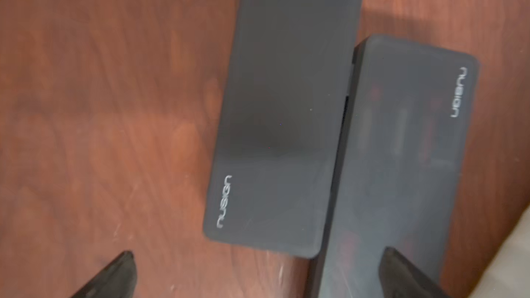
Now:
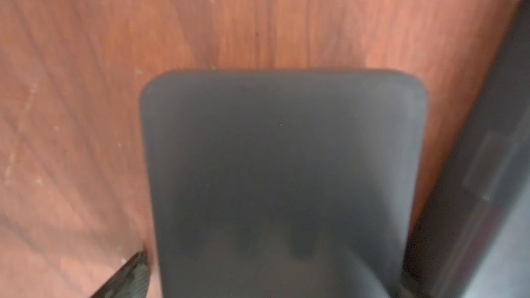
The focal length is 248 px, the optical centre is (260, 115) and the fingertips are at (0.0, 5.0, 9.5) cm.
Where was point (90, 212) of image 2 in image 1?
[155, 255]
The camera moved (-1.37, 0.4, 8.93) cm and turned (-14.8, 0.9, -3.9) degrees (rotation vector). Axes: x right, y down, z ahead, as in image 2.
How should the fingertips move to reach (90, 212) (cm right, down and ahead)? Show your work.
In image 1: (155, 255)
Lens distortion: small
With the camera's turn undone = (155, 255) rotated by (14.8, -0.9, 3.9) degrees = (154, 174)
Disparity in x = 154 − 90 = 64 px
Pixels from centre = 154 − 260 = -106 px
Depth = (focal length × move right − pixels from centre × move ahead) / disparity = (248 × (-1.37) − (-106) × 8.93) / 64 = (-339.76 − (-946.58)) / 64 = 606.82 / 64 = 9.5 cm
Right of the camera ≈ -6.5 cm
Down from the camera ≈ 3.4 cm
From the fingertips = (right, down, depth) − fingertips = (-6.5, 3.4, 9.5) − (0.0, 5.0, 9.5) = (-6.5, -1.6, 0.0) cm
Between the fingers? no
